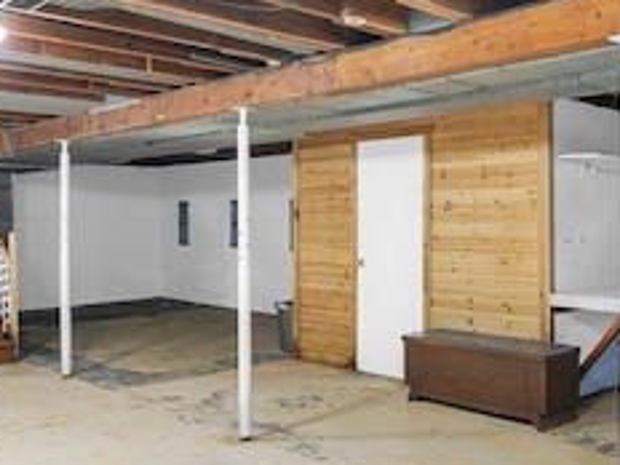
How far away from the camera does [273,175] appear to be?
33.2 ft

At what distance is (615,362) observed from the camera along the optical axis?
5626 mm

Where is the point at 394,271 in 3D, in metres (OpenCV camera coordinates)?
(0.74, 0.32, 6.30)

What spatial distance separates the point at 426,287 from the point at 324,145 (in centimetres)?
171

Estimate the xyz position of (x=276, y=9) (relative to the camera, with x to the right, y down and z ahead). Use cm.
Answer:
(-15, -110, 368)

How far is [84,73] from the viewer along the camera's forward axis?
4.84m

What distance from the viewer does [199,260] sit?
448 inches

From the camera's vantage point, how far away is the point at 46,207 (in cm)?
1106

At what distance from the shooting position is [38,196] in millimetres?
11029

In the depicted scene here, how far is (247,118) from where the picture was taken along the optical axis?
497 centimetres

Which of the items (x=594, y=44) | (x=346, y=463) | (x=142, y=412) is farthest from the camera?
(x=142, y=412)

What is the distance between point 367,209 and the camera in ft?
21.4

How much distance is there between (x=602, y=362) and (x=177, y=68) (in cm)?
374

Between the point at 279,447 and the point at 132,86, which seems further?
the point at 132,86

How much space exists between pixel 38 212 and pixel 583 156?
8190mm

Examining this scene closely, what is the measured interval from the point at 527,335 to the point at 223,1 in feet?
10.8

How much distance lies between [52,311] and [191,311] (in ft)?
6.59

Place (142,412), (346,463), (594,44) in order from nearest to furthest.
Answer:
(594,44) → (346,463) → (142,412)

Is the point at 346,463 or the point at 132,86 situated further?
the point at 132,86

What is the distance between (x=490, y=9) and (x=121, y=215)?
9171 mm

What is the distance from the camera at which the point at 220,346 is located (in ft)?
25.7

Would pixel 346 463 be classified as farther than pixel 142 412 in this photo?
No

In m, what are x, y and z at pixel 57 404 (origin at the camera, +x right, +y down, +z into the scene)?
(-1.79, 1.23, 5.57)
